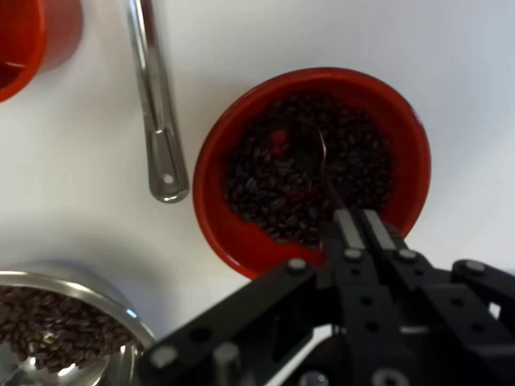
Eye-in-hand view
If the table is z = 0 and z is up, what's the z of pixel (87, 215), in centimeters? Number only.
0
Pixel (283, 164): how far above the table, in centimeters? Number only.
3
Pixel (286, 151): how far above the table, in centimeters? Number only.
3
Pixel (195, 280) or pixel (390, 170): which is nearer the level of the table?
pixel (195, 280)
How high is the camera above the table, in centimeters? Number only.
29
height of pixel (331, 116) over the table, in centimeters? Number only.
4
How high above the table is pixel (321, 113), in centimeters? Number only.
4
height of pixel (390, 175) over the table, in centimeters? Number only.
5
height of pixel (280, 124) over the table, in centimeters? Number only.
4
